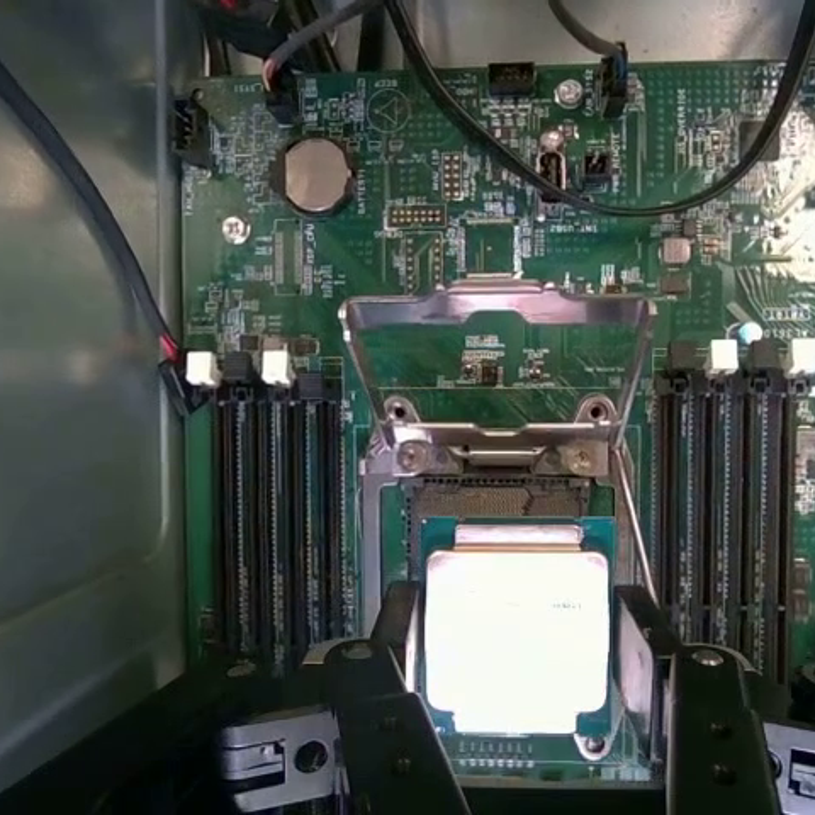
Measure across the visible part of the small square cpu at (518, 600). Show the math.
Physical span ≈ 4.5 cm
Edge pixels: (518, 520), (518, 734)
Span in the image = 734 - 520 = 214 px
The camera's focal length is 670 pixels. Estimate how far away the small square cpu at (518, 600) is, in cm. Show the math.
Depth = focal length * physical span / span in the image = 670 * 4.5 / 214 = 14.1 cm
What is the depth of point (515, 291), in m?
0.126
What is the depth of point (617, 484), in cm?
18.4
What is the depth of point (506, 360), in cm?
18.8
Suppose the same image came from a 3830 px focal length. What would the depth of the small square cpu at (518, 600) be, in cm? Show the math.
Depth = focal length * physical span / span in the image = 3830 * 4.5 / 214 = 80.5 cm
